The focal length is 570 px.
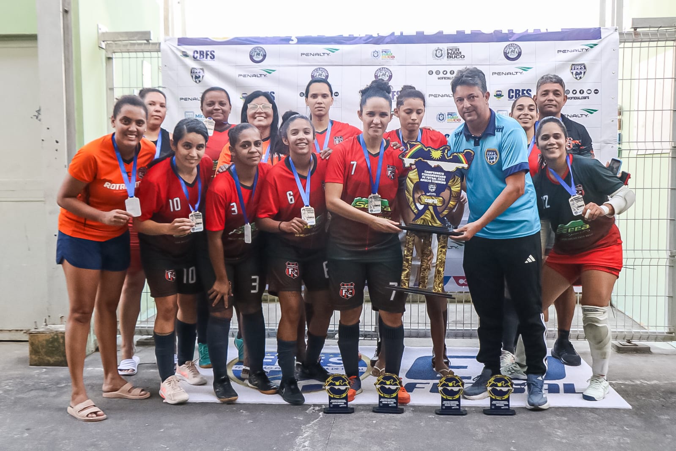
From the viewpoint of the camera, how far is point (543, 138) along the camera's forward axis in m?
3.90

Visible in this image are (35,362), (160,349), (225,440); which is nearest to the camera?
(225,440)

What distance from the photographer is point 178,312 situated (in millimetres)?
4270

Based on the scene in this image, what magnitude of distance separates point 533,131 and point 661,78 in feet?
4.72

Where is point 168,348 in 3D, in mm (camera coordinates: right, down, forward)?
(-1145, 832, 3871)

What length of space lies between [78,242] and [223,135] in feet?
5.51

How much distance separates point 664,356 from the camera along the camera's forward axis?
499 cm

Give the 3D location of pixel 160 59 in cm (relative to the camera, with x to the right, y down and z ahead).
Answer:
(-180, -169, 580)

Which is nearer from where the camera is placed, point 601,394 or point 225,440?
point 225,440

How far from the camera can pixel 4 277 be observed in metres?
5.59

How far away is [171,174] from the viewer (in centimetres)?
376

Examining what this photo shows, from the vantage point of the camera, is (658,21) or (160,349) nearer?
(160,349)

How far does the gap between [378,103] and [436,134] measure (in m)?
1.13

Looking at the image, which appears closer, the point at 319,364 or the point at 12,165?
the point at 319,364

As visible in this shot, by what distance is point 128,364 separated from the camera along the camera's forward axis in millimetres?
4559

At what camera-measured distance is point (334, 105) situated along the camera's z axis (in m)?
5.05

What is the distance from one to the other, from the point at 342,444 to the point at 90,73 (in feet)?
13.8

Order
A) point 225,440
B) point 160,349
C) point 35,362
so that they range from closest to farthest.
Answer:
point 225,440 < point 160,349 < point 35,362

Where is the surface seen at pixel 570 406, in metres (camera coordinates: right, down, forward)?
(1.53, 1.19, 3.76)

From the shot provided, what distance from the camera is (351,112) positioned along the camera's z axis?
5059 mm

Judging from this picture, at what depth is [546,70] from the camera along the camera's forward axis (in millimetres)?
4906

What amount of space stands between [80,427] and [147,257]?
1.11 meters

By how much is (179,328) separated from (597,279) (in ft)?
9.78
